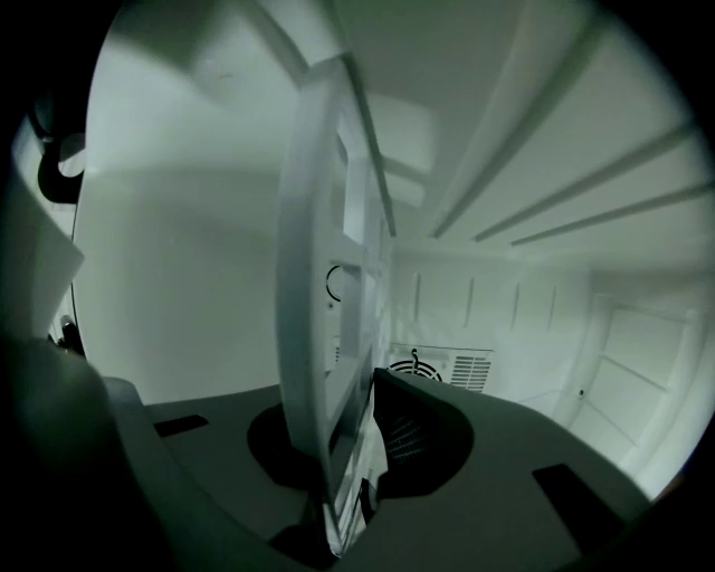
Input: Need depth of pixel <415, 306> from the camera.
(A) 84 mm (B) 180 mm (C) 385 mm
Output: (B) 180 mm
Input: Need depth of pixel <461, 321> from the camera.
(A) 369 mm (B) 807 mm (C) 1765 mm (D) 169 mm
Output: (D) 169 mm
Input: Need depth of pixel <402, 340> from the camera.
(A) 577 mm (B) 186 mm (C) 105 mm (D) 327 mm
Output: (B) 186 mm
